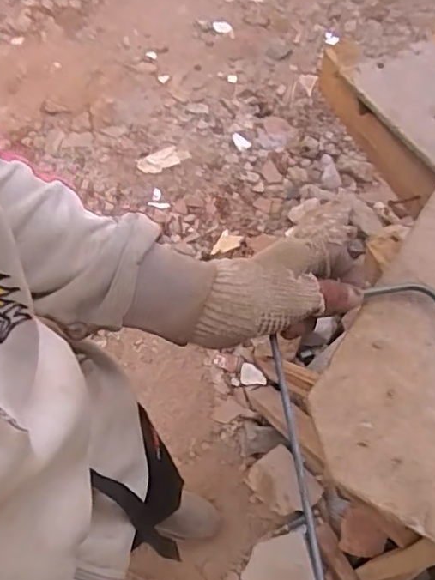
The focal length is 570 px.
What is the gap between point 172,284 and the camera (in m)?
0.415

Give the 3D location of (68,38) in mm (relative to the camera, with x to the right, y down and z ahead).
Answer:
(-490, -829, 2133)

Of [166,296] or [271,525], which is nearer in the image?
[166,296]

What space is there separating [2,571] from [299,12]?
2.165 m

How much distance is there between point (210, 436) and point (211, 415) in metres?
0.053

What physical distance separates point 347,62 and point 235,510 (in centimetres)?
102.8

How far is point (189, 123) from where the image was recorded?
1.904 meters

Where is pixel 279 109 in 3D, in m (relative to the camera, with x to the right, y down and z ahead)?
(0.205, -0.564, 1.913)

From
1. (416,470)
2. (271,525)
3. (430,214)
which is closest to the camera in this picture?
(416,470)

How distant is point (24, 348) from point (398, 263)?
33.5 centimetres

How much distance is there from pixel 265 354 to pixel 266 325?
100.6 centimetres

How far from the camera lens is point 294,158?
181.9 cm

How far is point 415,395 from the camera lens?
42.1 cm

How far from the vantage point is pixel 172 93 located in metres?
1.986

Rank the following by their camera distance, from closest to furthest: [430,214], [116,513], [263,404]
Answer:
[116,513] → [430,214] → [263,404]

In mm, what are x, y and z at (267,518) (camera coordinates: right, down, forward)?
(116, 538, 1274)

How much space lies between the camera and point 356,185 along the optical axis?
173.8 cm

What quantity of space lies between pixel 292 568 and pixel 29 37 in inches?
74.60

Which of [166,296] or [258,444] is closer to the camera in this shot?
[166,296]

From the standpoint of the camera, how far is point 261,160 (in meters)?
1.829

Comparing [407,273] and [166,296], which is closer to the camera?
[166,296]

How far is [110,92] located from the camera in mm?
2012

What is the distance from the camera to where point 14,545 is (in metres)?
0.234
